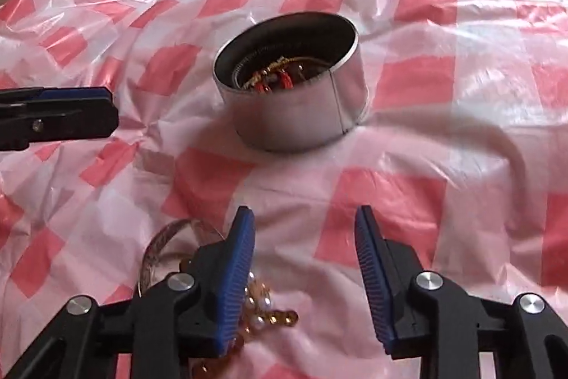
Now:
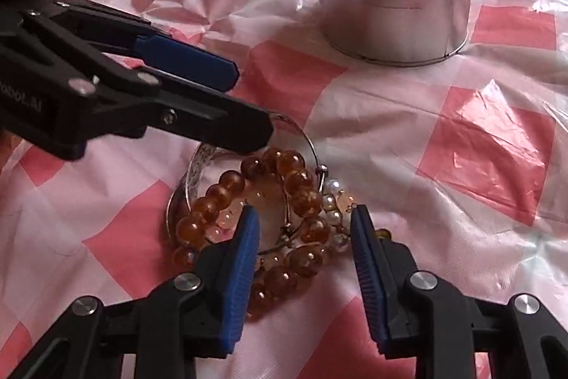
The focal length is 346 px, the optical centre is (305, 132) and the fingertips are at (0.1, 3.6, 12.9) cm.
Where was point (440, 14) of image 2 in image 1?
[331, 98]
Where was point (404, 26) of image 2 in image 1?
[297, 119]
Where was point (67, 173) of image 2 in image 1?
[50, 285]
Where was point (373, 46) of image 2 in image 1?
[274, 141]
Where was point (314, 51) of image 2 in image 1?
[227, 152]
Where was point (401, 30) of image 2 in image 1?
[295, 123]
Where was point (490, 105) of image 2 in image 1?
[380, 181]
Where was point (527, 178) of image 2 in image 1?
[419, 243]
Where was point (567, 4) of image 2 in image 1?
[472, 37]
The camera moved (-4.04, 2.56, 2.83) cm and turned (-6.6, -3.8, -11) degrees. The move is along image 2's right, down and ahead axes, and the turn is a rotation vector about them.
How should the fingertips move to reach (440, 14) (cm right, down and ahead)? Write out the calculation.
Match in image 1: (331, 98)
Lens distortion: too large to triangulate
Depth ≈ 16.2 cm
Right of the camera ≈ 7.0 cm
Down from the camera ≈ -6.1 cm
From the fingertips = (right, down, depth) − fingertips = (7.0, -6.1, 16.2) − (0.1, 3.6, 12.9) = (6.9, -9.7, 3.3) cm
Between the fingers? no
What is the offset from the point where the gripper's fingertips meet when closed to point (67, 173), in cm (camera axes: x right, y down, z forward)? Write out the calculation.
Match in image 1: (50, 285)
Lens distortion: too large to triangulate
Depth ≈ 15.7 cm
Right of the camera ≈ -13.2 cm
Down from the camera ≈ 2.3 cm
From the fingertips = (right, down, depth) − fingertips = (-13.2, 2.3, 15.7) − (0.1, 3.6, 12.9) = (-13.3, -1.3, 2.8) cm
Between the fingers? no
